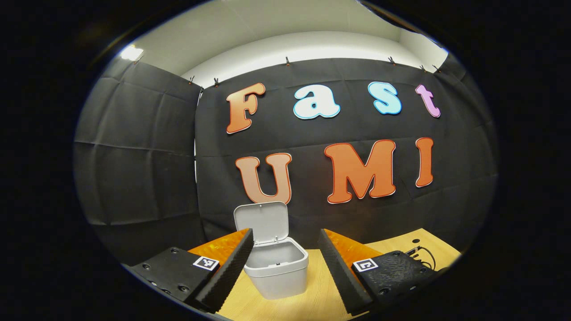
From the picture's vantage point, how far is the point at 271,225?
0.518 m

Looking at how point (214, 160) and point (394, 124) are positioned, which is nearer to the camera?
point (394, 124)

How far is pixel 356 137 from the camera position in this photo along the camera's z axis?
25.23 inches

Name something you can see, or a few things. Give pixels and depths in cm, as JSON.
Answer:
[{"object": "bin", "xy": [276, 267], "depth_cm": 31.7}]

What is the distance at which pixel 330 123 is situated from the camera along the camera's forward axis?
66.9 cm

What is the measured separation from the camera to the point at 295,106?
72.5 cm

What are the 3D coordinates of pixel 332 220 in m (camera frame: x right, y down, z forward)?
(0.249, 0.343, 0.658)

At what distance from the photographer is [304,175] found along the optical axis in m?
0.686

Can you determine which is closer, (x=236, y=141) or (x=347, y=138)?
(x=347, y=138)

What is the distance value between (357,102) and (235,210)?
32.36 inches

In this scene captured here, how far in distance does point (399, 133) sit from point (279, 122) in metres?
0.677

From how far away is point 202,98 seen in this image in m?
0.919

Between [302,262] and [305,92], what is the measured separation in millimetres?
891

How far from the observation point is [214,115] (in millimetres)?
879

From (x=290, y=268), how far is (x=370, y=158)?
63.6 cm

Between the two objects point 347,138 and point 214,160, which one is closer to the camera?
point 347,138

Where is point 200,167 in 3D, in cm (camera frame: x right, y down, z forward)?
(-54.8, 3.3, 82.1)

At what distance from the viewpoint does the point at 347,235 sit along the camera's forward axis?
0.643 m
